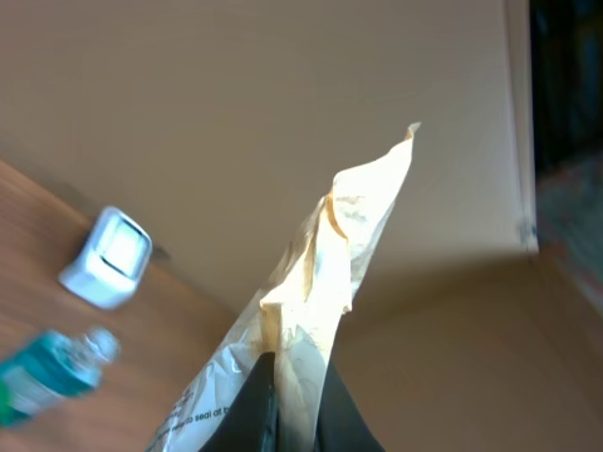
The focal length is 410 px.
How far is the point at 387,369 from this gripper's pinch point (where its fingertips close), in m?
1.095

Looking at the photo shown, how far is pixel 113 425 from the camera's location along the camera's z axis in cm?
55.1

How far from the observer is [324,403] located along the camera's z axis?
6.8 cm

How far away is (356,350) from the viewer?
117.8 centimetres

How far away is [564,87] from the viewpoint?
2.632 m

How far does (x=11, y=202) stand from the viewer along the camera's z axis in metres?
0.566

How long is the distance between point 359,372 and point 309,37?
0.901m

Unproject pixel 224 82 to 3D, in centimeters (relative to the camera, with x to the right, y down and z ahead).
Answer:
(-11.0, -20.4, 57.7)

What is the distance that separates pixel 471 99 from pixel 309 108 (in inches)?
10.94

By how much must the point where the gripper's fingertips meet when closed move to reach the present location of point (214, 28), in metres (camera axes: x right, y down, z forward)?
(-0.111, -0.289, 0.427)

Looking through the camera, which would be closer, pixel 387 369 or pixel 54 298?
pixel 54 298

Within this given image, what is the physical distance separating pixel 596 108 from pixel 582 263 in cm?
105.5

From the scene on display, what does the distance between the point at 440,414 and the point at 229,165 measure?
2.550 ft

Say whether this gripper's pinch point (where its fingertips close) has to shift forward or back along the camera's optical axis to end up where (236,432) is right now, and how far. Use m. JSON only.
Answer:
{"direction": "back", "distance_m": 0.035}

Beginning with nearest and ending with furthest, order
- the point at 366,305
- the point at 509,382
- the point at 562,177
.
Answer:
the point at 509,382 < the point at 366,305 < the point at 562,177

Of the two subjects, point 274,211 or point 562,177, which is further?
point 562,177

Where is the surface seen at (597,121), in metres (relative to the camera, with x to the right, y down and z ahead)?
(2.066, -0.733, 2.848)

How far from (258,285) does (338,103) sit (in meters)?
0.474

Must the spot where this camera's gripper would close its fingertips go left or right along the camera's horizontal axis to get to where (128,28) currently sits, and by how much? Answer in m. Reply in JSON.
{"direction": "left", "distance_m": 0.215}

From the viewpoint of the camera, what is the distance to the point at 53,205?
63.4cm

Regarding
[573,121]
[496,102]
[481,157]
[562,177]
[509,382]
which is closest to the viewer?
[496,102]

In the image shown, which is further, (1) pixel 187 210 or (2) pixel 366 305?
(2) pixel 366 305

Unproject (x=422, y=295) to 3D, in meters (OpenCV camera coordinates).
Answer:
(0.330, 0.190, 1.115)

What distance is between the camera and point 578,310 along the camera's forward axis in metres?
0.971

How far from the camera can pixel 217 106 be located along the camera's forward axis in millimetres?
602

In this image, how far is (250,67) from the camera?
0.568 metres

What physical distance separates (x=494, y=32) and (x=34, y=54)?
636mm
